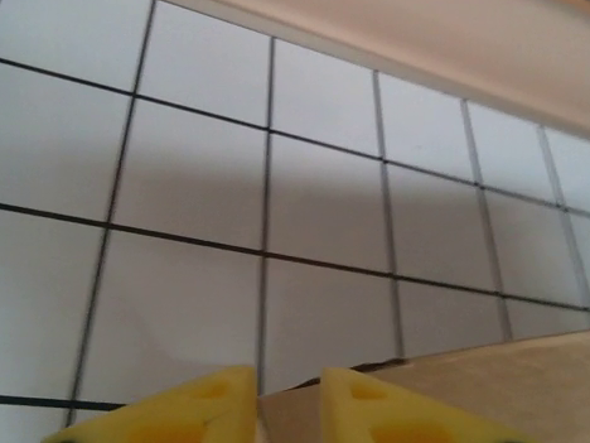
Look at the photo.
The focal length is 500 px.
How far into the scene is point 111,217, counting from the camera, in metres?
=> 0.296 metres
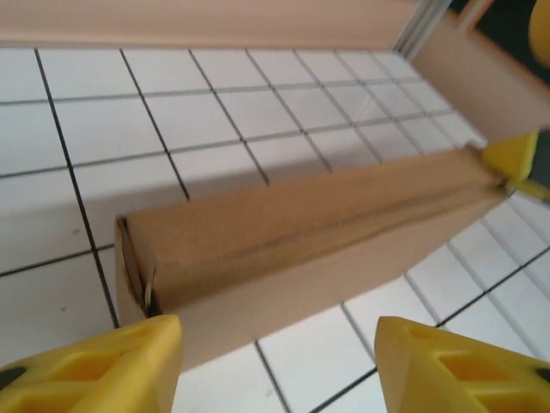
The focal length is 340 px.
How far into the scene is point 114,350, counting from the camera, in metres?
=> 0.071 metres
